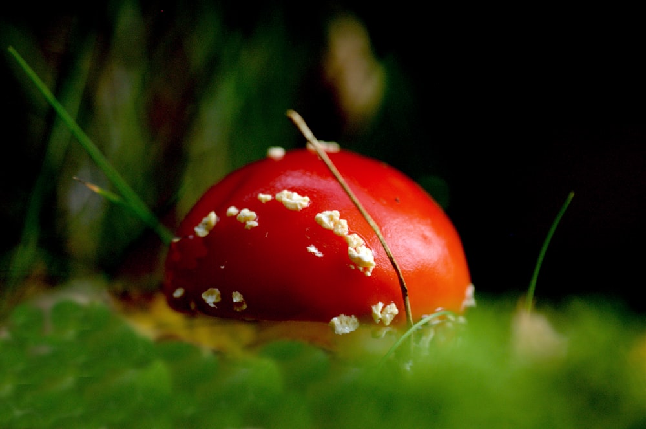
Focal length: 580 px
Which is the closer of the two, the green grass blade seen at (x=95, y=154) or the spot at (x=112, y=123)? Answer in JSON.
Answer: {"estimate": "green grass blade seen at (x=95, y=154)"}
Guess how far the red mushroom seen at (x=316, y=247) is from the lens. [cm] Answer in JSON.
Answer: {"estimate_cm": 12.7}
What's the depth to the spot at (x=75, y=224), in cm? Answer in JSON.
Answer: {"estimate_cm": 21.0}
